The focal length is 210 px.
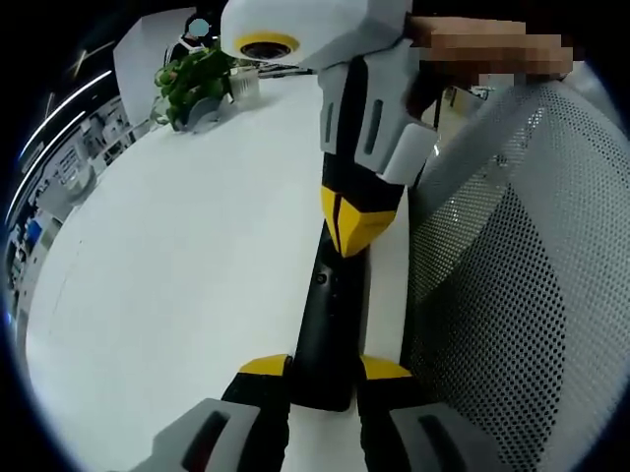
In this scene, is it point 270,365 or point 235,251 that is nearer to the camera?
point 270,365

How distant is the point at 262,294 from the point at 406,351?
115 millimetres

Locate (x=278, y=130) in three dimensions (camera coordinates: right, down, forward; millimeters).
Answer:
(-90, -232, 338)

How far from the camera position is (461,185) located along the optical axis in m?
0.157

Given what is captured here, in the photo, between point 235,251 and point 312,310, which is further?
point 235,251

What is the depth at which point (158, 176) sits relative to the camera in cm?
27.8

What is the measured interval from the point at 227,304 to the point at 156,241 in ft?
0.466

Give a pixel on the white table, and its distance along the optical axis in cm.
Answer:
(187, 256), 17.3 cm

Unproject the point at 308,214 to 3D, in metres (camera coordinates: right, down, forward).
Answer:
(-0.017, -0.037, 0.199)

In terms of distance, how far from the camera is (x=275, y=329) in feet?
0.447

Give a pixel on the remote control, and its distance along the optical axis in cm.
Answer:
(330,329), 12.4 cm

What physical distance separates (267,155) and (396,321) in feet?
0.898

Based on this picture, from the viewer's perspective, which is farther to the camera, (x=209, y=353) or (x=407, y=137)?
(x=209, y=353)

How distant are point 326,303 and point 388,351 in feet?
0.178

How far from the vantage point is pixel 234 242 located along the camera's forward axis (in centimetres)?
18.2

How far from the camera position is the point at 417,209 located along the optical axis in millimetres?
200

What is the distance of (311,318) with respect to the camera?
130 millimetres

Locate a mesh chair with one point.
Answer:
(512, 295)

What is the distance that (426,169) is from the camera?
0.661 ft

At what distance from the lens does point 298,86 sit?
0.681m
